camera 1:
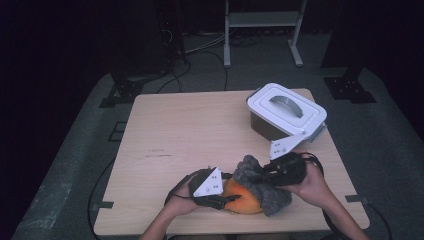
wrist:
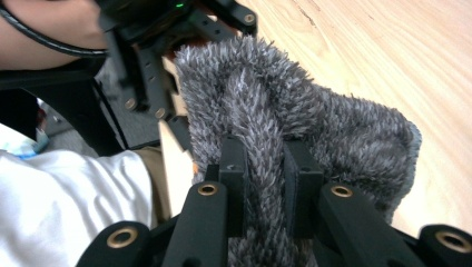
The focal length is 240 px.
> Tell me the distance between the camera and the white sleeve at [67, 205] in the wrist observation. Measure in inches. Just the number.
12.1
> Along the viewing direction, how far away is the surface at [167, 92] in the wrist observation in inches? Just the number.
6.4
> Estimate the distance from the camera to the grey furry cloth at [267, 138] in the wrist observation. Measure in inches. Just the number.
3.3
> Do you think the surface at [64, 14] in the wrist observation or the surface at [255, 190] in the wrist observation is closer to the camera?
surface at [255, 190] in the wrist observation
